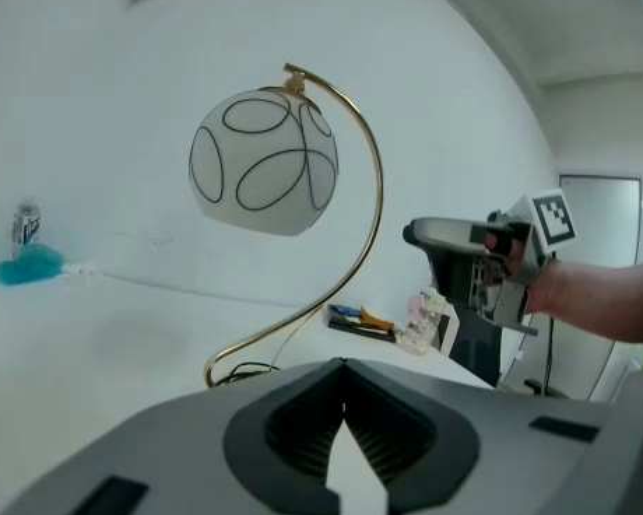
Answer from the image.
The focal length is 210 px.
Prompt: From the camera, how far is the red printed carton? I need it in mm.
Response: I don't see the red printed carton anywhere in the frame.

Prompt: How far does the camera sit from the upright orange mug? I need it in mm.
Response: This photo doesn't show any upright orange mug.

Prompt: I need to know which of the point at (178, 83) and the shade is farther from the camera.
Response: The point at (178, 83), I'd say.

